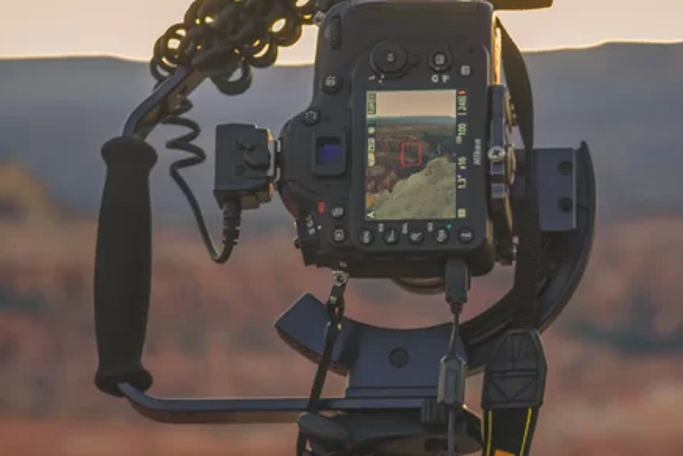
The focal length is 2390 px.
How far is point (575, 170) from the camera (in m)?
1.218
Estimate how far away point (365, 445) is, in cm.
122.9
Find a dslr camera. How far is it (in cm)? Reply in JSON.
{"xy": [390, 144], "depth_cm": 117.5}
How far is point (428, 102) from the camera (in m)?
1.178
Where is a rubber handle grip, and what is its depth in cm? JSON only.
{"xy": [122, 265], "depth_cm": 127.1}
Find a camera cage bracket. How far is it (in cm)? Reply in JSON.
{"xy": [373, 345], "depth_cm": 124.1}
